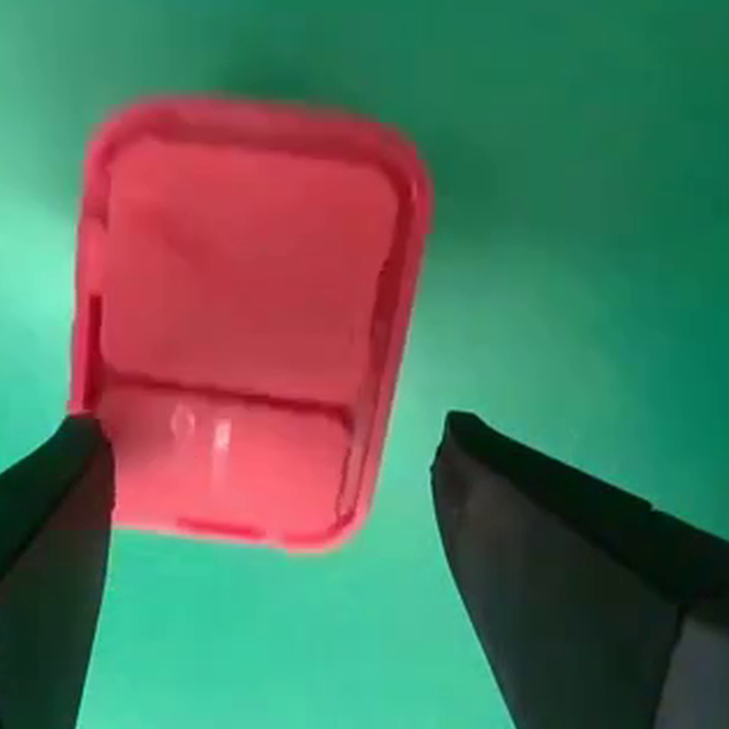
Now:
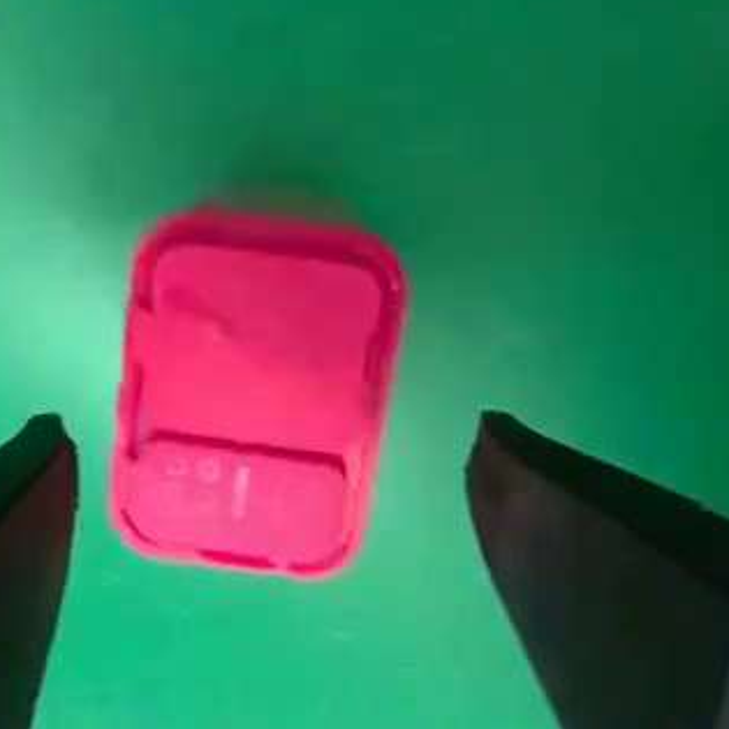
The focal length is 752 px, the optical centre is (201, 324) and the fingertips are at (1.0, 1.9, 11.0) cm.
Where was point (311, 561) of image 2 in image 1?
[308, 531]
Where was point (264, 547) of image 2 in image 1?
[252, 514]
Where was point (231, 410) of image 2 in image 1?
[210, 351]
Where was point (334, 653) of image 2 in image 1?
[335, 634]
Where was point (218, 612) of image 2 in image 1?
[200, 588]
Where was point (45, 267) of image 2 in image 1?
[4, 189]
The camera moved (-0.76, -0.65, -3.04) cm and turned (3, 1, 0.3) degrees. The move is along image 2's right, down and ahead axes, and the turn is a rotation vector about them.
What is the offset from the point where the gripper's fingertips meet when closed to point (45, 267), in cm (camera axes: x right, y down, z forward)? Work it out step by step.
Same point in image 1: (4, 189)
Lens distortion: small
Corrected for the turn = (4, 189) rotated by (-3, -1, -0.3) degrees = (-9, 230)
Disparity in x = -9 - 45 = -54 px
Pixels from centre = -9 - 201 = -210 px
Depth = (focal length · move right - pixels from centre · move ahead) / disparity = (752 · (-0.76) - (-210) · (-3.04)) / (-54) = (-571.52 - 638.4) / (-54) = -1209.92 / (-54) = 22.4 cm
Right of the camera = (x - centre x) · depth / focal length = (45 - 201) · 22.4 / 752 = -4.6 cm
Down from the camera = (y - centre y) · depth / focal length = (267 - 324) · 22.4 / 752 = -1.7 cm
From the fingertips = (right, down, depth) - fingertips = (-4.6, -1.7, 22.4) - (1.0, 1.9, 11.0) = (-5.6, -3.6, 11.4) cm
Between the fingers? no
